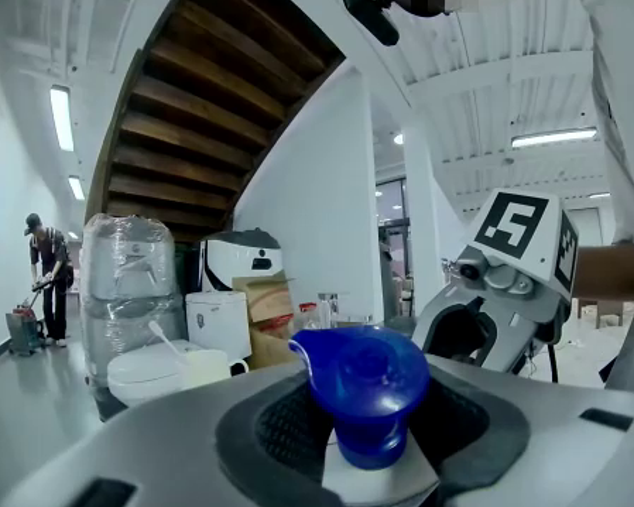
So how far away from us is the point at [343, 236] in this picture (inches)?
About 55.2 in from the camera.
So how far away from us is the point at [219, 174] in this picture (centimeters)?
It's 195.2 cm away.
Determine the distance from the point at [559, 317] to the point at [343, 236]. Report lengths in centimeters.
About 132.1 cm, straight-line.
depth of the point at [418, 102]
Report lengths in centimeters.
Looks like 165.2 cm.
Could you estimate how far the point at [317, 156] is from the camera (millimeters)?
Around 1613 mm.
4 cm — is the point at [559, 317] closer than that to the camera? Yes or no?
No.
